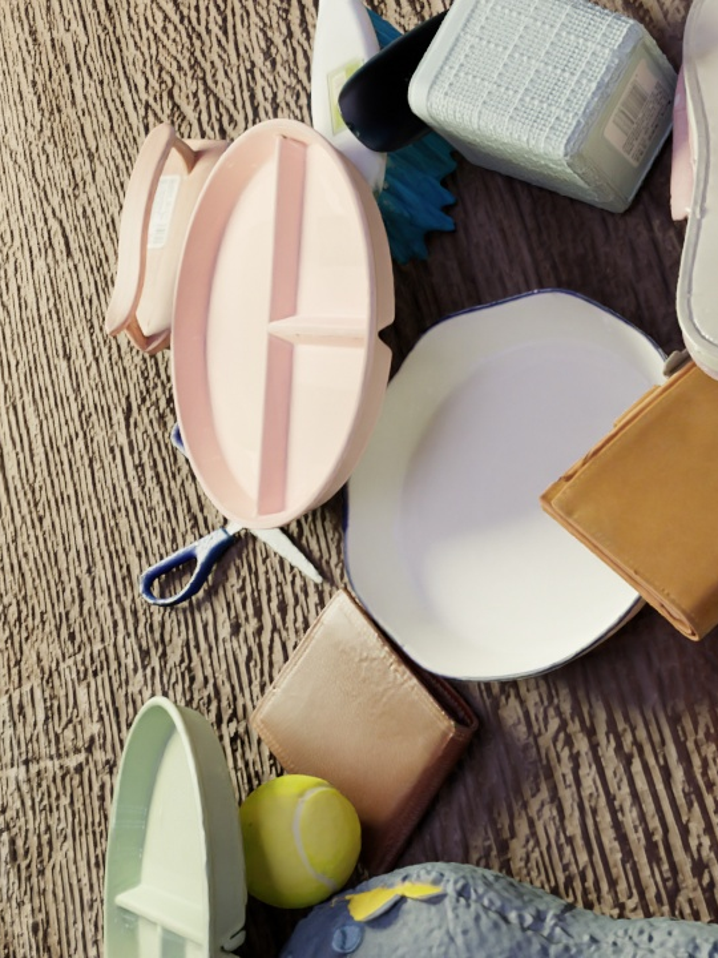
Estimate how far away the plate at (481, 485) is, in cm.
63.4
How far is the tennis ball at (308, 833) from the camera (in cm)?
61.3
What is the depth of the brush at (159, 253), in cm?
79.8
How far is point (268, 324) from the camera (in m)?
0.682
